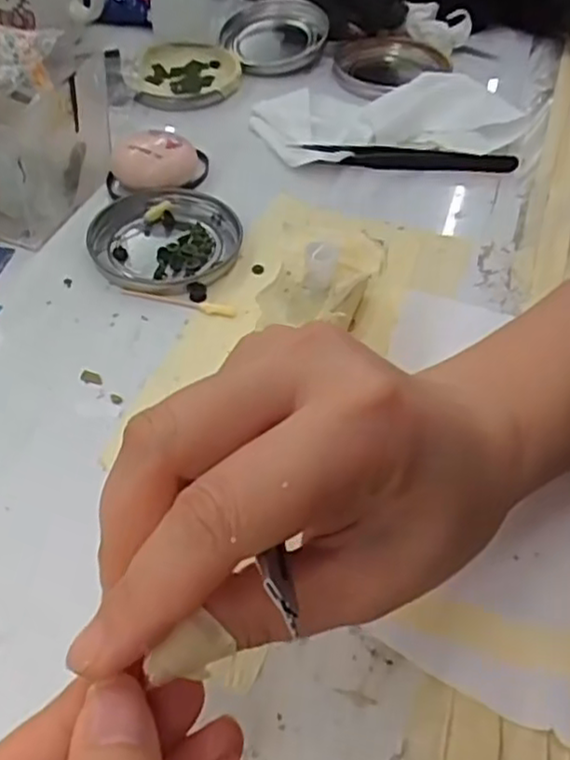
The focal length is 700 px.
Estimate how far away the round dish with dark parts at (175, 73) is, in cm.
48.8
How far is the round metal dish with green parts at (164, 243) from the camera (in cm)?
37.1
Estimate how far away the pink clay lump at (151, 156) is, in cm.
40.3
